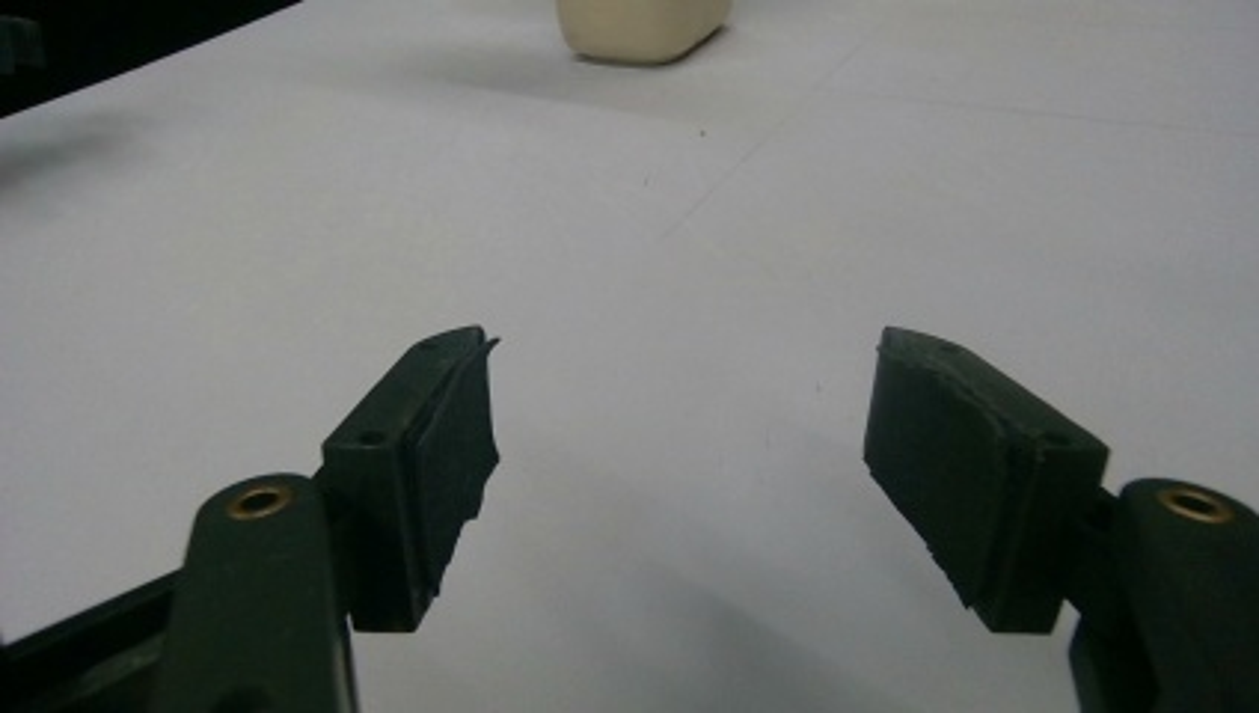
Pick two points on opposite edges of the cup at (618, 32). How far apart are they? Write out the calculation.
Actual span: about 8.4 cm
Endpoints: (562, 32), (717, 32)
Span in the image = 717 - 562 = 155 px
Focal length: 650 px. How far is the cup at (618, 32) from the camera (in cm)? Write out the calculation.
Depth = focal length * actual span / span in the image = 650 * 8.4 / 155 = 35.2 cm
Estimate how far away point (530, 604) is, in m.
0.139
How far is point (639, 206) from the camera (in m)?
0.246
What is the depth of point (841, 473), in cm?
15.1
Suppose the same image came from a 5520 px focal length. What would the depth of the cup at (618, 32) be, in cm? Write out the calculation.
Depth = focal length * actual span / span in the image = 5520 * 8.4 / 155 = 299.1 cm
